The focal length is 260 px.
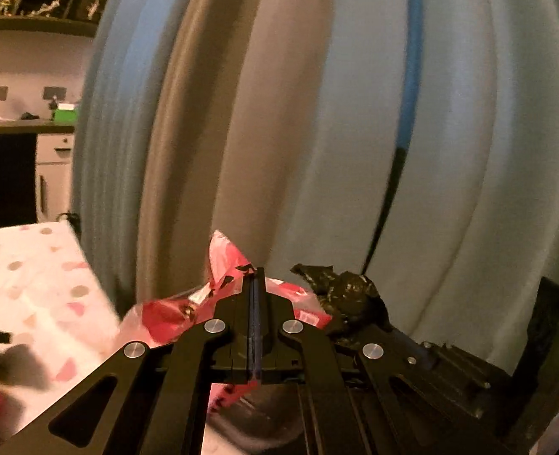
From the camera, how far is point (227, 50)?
36.1 cm

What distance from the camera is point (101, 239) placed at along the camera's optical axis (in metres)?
0.689

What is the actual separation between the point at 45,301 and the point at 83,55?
1.804 metres

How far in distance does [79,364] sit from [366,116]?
0.476m

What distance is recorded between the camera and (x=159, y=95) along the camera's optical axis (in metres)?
0.423

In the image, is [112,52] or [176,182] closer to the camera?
[176,182]

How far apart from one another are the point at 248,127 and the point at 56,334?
40.6cm

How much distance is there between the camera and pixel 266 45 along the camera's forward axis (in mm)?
312

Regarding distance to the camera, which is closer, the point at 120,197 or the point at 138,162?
the point at 138,162

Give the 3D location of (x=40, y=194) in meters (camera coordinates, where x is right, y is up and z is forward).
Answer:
(-1.198, 0.147, 0.866)

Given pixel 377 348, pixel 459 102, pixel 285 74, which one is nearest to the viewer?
pixel 377 348

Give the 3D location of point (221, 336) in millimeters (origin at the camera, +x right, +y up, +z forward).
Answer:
(-18, -35, 76)

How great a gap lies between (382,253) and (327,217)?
3.73 inches

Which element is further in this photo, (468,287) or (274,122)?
(274,122)

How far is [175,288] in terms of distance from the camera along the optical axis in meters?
0.503

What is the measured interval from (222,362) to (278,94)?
364mm

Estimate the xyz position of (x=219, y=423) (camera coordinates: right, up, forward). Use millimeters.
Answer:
(-54, -197, 197)

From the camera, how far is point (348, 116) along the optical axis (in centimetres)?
32.0

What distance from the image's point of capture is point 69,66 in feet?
3.341

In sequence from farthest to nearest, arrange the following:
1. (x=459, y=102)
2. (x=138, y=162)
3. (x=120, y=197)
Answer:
1. (x=120, y=197)
2. (x=138, y=162)
3. (x=459, y=102)

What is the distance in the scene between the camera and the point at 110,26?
627 mm

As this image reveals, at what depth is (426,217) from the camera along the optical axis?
0.279 meters

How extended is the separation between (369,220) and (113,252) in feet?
2.138
